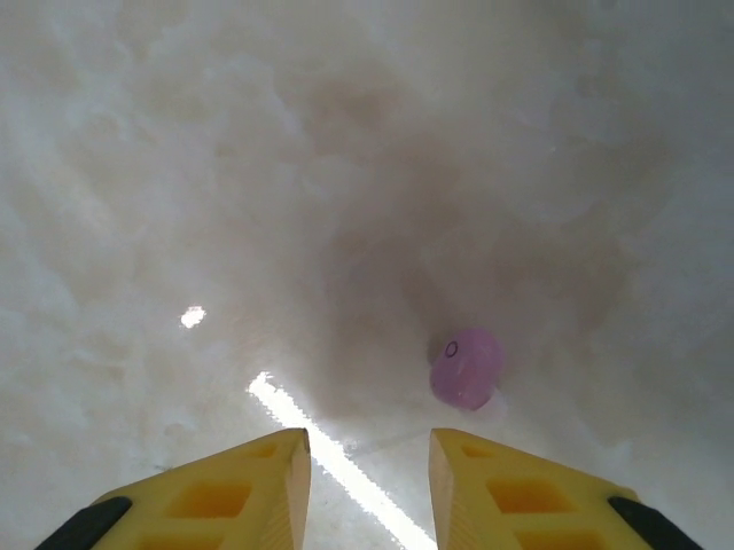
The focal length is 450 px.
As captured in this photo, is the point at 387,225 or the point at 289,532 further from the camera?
the point at 387,225

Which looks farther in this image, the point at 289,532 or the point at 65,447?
the point at 65,447

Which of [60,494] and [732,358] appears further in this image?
[60,494]

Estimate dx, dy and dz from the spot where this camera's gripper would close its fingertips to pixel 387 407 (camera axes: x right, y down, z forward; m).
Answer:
(0.005, 0.001, 0.036)

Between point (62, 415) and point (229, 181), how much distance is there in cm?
9.1

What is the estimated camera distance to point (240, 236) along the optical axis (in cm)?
12.9

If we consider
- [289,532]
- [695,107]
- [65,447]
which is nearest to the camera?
[289,532]

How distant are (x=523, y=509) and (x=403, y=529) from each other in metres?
0.072

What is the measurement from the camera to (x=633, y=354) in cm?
12.1

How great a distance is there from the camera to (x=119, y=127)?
0.424 feet

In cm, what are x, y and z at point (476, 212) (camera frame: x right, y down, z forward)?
(2.9, -1.8, 12.2)

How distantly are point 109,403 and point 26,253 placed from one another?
0.052 metres

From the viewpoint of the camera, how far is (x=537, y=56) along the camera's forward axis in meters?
0.117

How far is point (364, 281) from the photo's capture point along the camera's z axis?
126 millimetres

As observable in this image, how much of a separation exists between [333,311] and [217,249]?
3.8 centimetres

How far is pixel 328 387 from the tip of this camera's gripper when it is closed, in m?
0.039

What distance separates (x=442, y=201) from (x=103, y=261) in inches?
3.97

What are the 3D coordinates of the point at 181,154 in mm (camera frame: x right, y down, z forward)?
(-53, -36, 128)

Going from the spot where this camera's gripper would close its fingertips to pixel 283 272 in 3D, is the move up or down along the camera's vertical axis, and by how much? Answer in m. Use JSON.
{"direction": "up", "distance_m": 0.038}

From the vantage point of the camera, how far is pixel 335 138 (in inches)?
4.87

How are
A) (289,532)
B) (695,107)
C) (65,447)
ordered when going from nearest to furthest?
(289,532), (695,107), (65,447)

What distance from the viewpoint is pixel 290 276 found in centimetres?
12.8

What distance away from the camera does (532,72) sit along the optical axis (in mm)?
117

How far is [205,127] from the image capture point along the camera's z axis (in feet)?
0.417

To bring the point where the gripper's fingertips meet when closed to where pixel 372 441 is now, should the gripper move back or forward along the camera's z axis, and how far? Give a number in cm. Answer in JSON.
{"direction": "forward", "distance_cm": 3.7}

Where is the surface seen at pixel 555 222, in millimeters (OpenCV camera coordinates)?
(50, -15, 120)

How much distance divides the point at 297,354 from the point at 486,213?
0.066 metres
